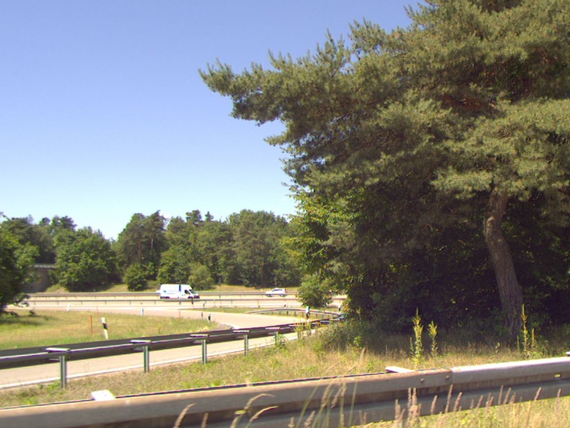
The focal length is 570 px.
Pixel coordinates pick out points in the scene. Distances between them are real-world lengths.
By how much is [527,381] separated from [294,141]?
31.3 ft

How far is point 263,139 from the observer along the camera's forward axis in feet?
42.7

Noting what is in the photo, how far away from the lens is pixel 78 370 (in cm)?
1252

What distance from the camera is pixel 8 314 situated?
46812mm

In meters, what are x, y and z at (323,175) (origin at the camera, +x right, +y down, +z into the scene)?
(0.70, -0.63, 9.90)

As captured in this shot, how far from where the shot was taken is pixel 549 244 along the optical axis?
40.4 ft

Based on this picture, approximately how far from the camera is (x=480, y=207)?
43.2 feet

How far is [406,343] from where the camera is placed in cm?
1122

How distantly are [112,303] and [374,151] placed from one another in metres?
75.5

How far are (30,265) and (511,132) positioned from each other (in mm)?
52003

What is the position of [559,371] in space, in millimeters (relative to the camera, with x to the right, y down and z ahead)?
(2202, 1207, 4249)

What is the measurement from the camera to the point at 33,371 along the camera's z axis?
12.7m

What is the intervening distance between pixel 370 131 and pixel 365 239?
5.01 meters

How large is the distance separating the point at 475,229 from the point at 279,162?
4793 mm

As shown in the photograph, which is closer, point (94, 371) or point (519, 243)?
point (94, 371)

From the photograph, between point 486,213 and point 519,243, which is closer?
point 486,213

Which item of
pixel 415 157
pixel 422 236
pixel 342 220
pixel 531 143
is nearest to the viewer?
pixel 531 143

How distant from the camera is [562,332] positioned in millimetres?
11370

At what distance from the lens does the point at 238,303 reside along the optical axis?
71.3m

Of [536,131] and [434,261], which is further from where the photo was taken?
[434,261]

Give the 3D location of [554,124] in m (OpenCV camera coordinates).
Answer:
(4.13, -1.32, 8.37)

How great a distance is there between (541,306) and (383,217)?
5394 mm

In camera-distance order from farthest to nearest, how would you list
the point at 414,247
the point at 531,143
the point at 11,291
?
the point at 11,291 > the point at 414,247 > the point at 531,143
